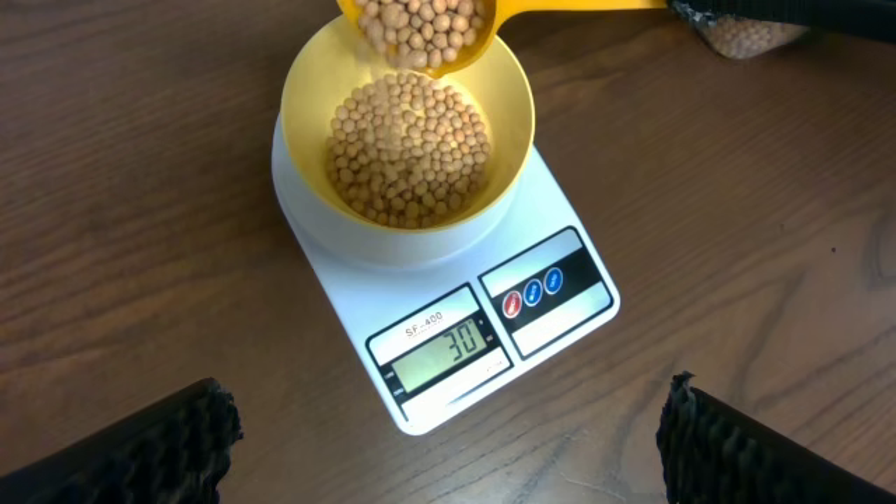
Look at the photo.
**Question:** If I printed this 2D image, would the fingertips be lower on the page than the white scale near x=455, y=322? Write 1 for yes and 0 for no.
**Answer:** 1.

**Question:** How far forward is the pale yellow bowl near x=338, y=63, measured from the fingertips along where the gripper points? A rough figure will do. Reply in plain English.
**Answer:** 7 in more.

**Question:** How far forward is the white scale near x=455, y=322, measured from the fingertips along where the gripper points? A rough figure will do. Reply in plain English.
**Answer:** 6 in more.

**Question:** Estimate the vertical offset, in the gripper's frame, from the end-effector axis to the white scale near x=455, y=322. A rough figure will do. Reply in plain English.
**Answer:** Go 3 in down.

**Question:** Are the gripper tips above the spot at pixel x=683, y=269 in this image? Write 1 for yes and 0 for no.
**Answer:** 0.

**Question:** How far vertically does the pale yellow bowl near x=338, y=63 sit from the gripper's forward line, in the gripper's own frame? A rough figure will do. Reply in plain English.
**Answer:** Moving 2 in up aligns it.

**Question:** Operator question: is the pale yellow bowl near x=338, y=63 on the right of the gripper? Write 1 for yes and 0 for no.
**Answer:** 0

